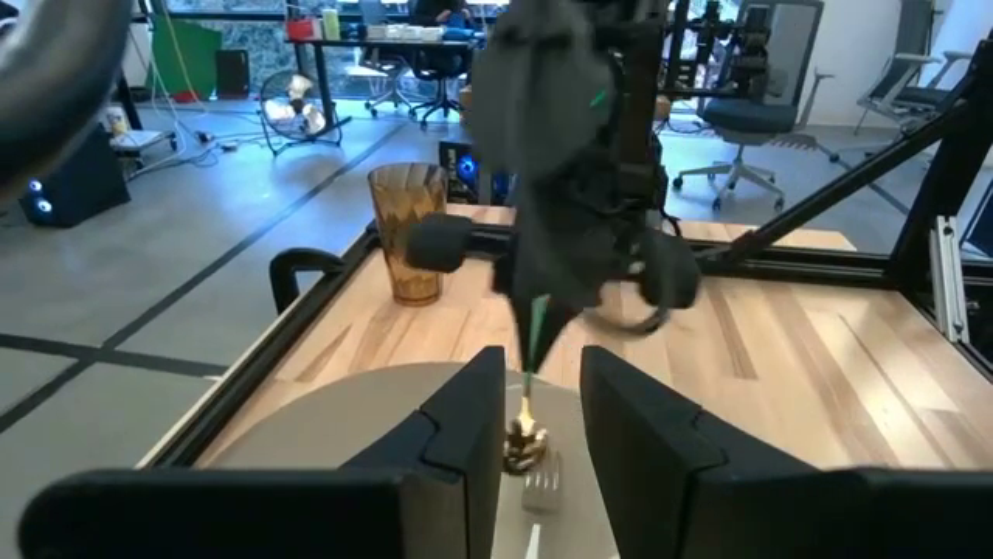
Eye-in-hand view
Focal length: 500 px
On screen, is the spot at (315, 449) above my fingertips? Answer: No.
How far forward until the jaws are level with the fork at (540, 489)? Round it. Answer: It's 21cm.
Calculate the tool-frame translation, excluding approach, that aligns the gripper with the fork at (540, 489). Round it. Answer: You'd move 2cm to the right and 22cm down.
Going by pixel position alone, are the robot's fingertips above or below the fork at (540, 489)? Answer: The robot's fingertips appear above the fork at (540, 489) in the image.
